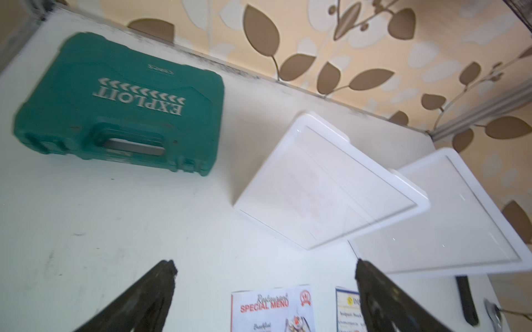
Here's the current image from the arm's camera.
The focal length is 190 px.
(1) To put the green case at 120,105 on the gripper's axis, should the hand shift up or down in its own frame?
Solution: Shift up.
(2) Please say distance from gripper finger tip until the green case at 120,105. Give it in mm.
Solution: Looks like 311mm.
